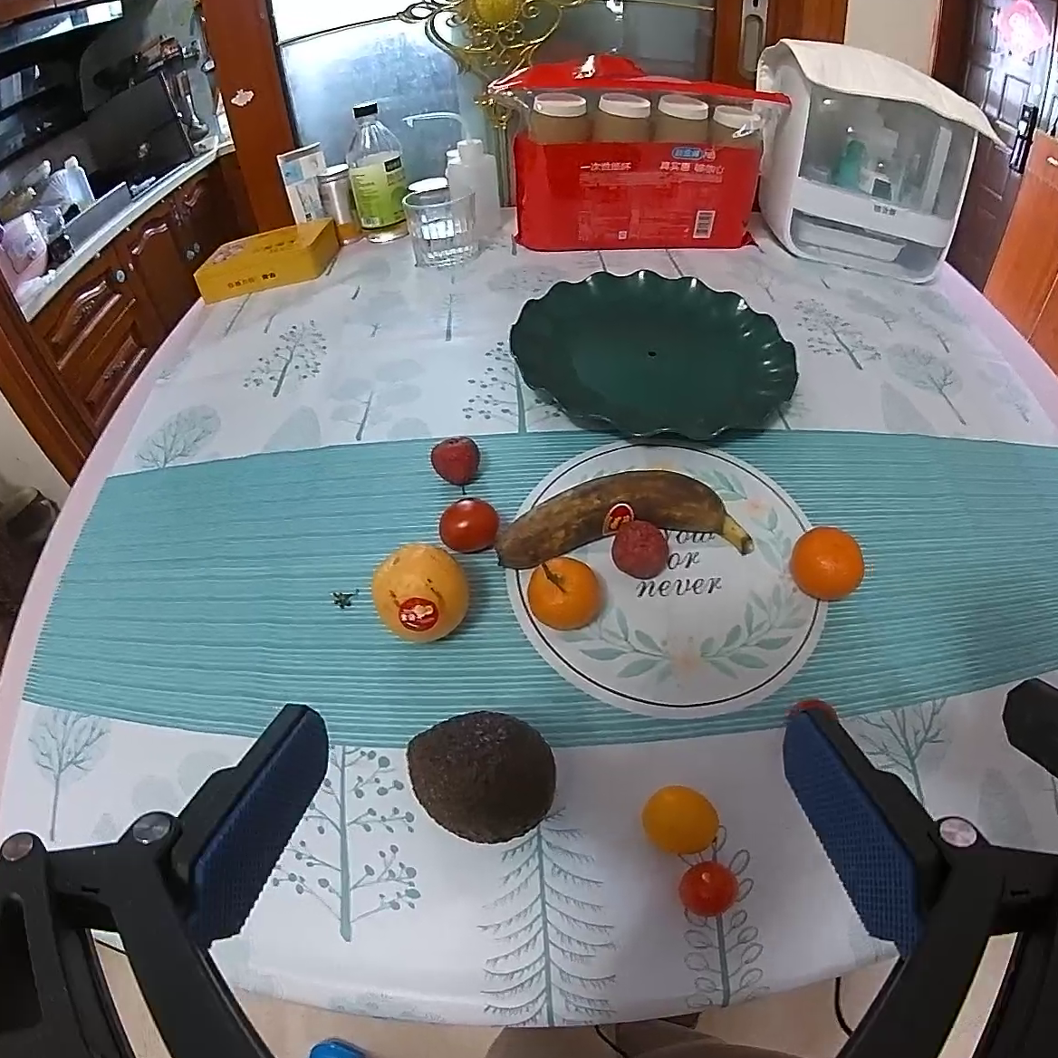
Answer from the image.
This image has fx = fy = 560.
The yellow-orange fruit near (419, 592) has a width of 53 millimetres.
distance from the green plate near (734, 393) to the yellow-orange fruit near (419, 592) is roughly 302 millimetres
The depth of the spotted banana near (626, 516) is 333 millimetres.
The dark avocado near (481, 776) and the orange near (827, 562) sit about 226 millimetres from each other.
